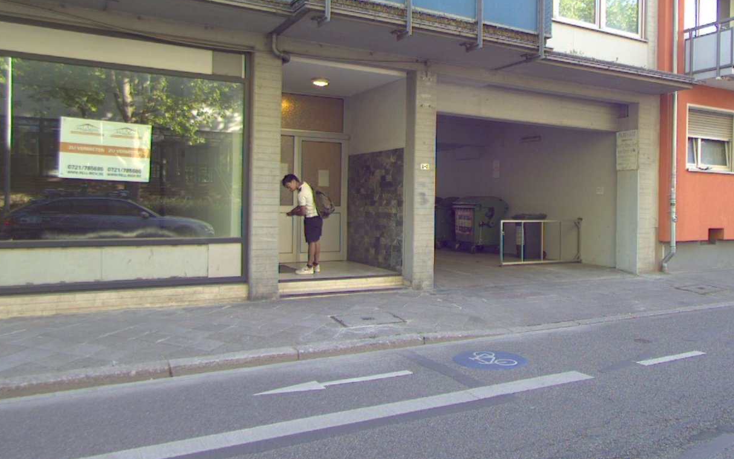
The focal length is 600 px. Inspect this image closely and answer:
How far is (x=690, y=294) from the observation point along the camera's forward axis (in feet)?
31.1

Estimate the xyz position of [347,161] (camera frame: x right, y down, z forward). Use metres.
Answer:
(-0.36, -1.27, 11.51)

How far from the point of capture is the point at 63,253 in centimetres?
746

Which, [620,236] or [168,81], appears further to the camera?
[620,236]

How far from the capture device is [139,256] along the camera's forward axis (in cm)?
782

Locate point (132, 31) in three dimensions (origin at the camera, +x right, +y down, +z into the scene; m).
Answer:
(-2.93, -2.39, 7.59)

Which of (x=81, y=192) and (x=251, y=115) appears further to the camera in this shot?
(x=81, y=192)

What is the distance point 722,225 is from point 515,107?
19.3 feet

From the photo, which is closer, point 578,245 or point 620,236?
point 620,236

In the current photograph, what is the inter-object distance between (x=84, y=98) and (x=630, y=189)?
11.6 metres

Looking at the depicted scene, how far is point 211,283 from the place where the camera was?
26.8ft

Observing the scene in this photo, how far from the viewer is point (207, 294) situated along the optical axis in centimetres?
819

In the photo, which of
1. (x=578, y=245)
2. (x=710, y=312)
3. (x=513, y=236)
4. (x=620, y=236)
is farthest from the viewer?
(x=513, y=236)

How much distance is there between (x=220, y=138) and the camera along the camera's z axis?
9141 millimetres

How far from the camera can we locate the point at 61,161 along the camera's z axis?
7400 millimetres

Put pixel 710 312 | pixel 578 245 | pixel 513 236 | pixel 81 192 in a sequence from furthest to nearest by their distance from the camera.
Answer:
1. pixel 81 192
2. pixel 513 236
3. pixel 578 245
4. pixel 710 312

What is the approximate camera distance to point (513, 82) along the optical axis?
1043 cm

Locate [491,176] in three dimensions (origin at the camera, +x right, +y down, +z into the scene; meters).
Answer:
(3.45, -1.41, 16.16)

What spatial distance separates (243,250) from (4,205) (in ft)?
44.8

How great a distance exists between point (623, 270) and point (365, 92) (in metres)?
6.14

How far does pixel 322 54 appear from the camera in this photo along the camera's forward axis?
28.3 feet

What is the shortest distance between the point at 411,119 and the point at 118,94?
188 inches

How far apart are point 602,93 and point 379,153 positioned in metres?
4.70
